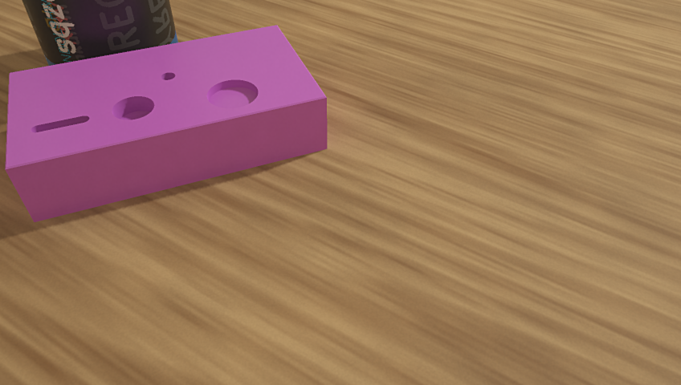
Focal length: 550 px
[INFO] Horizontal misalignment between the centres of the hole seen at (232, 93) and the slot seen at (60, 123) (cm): 6.5 centimetres
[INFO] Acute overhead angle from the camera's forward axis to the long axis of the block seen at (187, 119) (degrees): 67 deg
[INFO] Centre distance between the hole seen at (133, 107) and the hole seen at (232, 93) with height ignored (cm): 3.9 centimetres
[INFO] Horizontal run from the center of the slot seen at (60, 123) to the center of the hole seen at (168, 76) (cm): 4.7 centimetres
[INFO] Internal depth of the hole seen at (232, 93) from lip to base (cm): 0.4 centimetres
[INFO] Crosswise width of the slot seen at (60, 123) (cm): 0.5 centimetres
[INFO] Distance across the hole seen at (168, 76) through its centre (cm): 0.6 centimetres
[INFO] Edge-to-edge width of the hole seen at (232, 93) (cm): 2.1 centimetres
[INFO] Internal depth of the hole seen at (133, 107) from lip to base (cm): 0.7 centimetres
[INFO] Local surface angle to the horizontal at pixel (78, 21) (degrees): 90 deg
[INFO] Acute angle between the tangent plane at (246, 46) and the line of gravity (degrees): 90 deg
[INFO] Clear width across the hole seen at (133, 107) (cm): 1.6 centimetres
